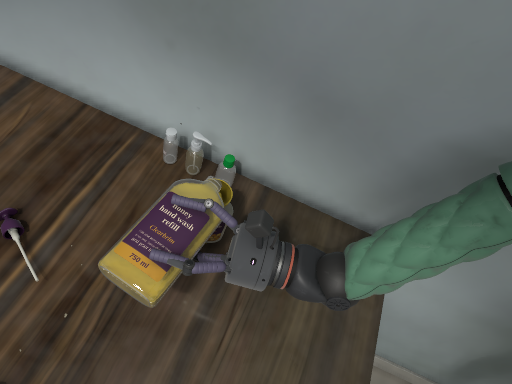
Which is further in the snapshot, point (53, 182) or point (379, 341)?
point (379, 341)

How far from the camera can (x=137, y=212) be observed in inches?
28.13

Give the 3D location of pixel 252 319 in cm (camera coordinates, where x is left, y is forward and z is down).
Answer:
(0.6, 65.3, 22.5)

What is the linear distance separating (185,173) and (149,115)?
15.3 centimetres

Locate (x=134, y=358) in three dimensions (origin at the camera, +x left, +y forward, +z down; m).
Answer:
(0.190, 0.578, 0.261)

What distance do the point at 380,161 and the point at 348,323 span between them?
306mm

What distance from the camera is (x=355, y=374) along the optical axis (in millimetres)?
641

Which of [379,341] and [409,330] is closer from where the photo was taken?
[409,330]

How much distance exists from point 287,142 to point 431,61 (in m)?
0.290

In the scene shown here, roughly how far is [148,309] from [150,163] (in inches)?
12.11

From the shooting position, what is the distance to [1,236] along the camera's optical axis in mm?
632

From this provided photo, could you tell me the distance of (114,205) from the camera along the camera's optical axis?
712mm

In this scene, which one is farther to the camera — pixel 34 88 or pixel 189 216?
pixel 34 88

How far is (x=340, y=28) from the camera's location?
519 millimetres

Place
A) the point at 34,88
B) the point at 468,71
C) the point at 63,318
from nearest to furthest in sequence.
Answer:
1. the point at 468,71
2. the point at 63,318
3. the point at 34,88

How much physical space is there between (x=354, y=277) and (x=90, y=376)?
417 millimetres

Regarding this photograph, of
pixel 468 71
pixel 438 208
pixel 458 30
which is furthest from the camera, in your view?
pixel 468 71

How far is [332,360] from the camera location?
2.117 ft

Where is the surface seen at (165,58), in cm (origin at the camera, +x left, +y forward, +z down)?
(16.5, 67.3, -24.3)

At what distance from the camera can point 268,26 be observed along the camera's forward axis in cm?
55.5

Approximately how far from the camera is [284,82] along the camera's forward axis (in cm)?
61.9

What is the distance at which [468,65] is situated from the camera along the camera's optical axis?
0.495 meters

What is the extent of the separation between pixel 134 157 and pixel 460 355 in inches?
43.33
